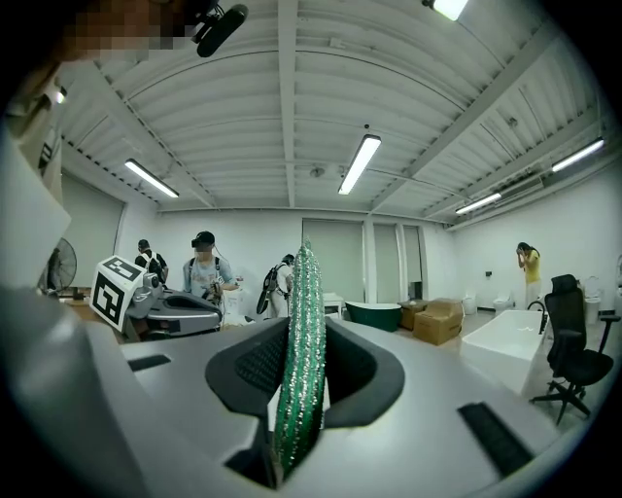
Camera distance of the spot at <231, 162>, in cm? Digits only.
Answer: 189.4
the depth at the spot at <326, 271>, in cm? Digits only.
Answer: 323.1
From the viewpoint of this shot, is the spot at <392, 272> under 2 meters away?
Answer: no
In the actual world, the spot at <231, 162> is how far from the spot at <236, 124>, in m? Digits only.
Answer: 0.722
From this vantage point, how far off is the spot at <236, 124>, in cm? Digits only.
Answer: 128.6
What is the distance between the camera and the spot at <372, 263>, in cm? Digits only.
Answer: 325.7
